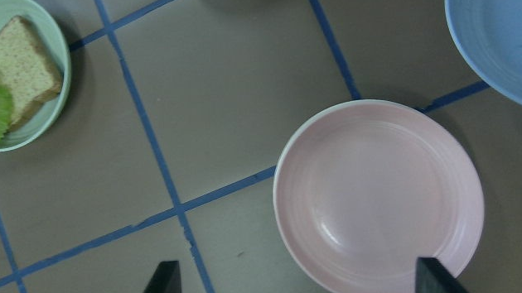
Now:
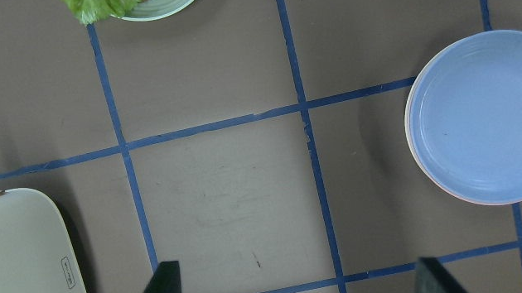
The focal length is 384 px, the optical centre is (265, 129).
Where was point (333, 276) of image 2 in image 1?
out of view
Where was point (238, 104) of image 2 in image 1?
[115, 216]
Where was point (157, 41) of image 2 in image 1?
[34, 165]
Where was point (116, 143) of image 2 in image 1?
[10, 272]
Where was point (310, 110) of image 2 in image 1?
[186, 213]
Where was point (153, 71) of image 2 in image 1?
[35, 194]
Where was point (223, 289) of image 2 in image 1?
out of view
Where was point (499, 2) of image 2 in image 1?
[362, 64]
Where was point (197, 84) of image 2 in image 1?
[75, 202]
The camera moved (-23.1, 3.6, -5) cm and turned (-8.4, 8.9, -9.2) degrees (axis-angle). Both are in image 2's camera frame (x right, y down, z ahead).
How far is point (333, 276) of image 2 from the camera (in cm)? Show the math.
Same point in image 1: out of view, so can't triangulate
Depth by eye ≈ 51.7 cm
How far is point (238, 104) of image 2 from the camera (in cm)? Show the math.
Same point in image 1: (115, 216)
Lens distortion: small
With the camera's turn undone = (115, 216) rotated by (8.4, -8.9, 9.2) degrees = (36, 132)
Parallax in x = 36 - 238 = -202 px
Pixels from centre = 36 - 265 = -229 px
Depth = (focal length × move right - pixels from centre × move ahead) / parallax = (384 × (-23.1) - (-229) × (-5)) / (-202) = (-8870.4 - 1145) / (-202) = -10015.4 / (-202) = 49.6 cm
